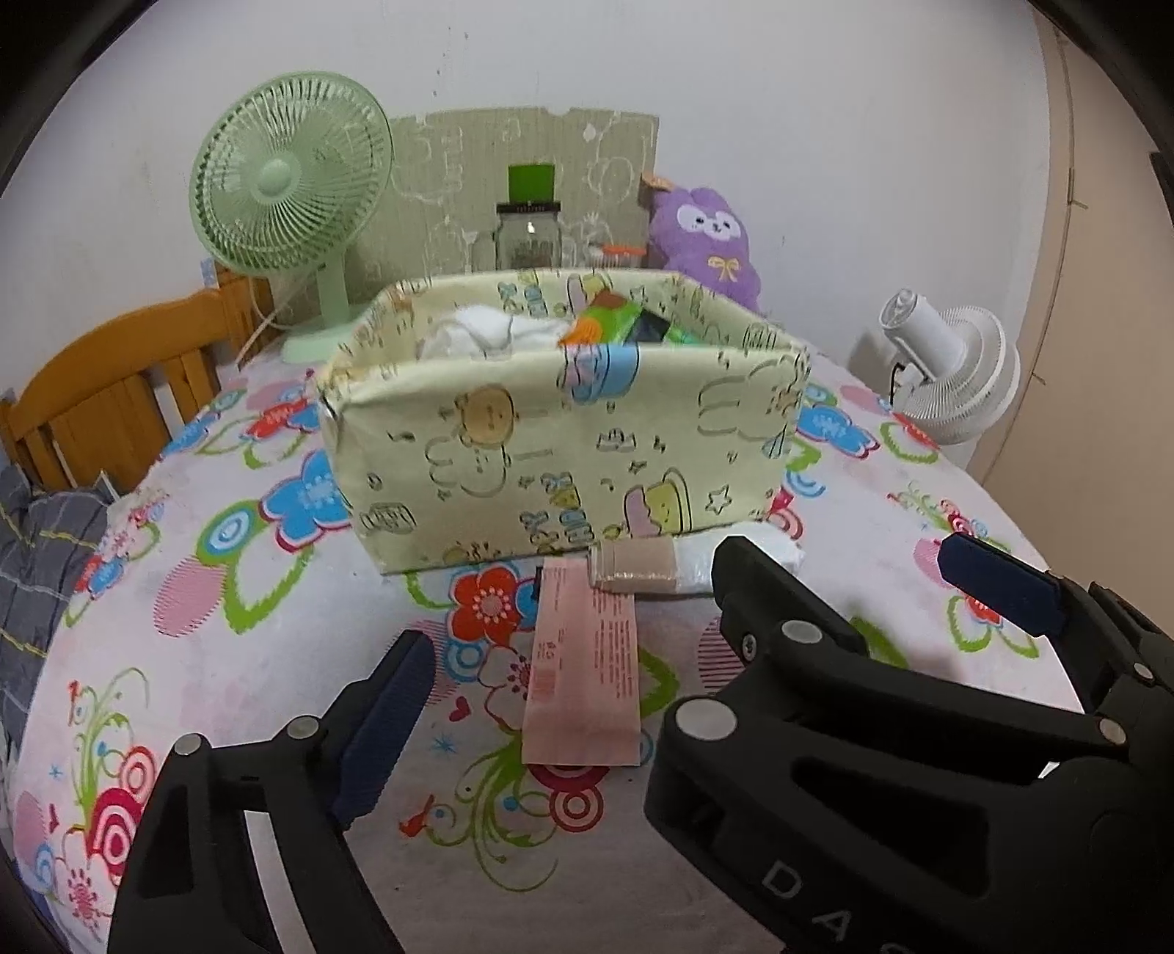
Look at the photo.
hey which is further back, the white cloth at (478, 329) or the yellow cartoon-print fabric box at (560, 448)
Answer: white cloth
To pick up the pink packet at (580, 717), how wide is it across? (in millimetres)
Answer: 37
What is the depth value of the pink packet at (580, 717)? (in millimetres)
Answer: 138
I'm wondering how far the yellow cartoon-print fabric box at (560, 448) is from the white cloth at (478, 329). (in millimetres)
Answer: 75
